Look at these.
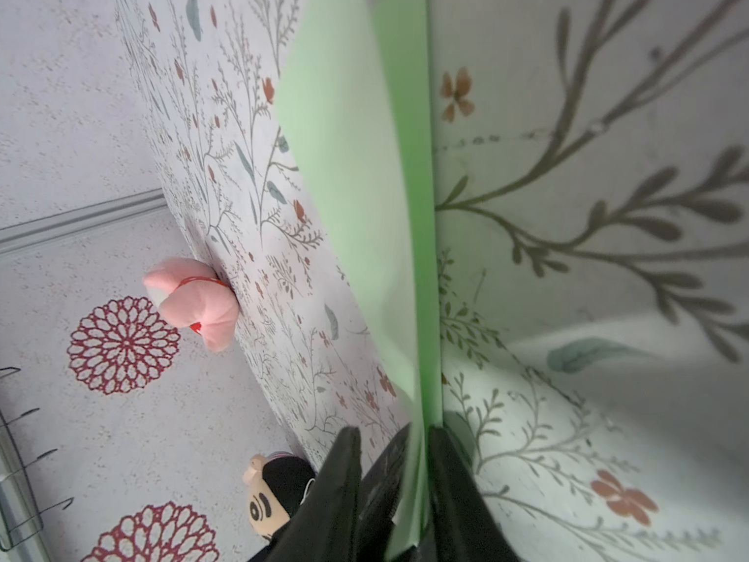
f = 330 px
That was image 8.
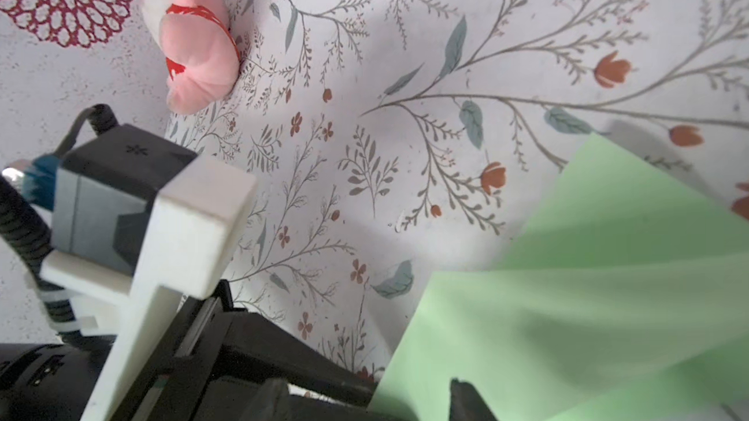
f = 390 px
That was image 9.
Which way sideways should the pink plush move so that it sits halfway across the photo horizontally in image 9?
right

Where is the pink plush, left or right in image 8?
left

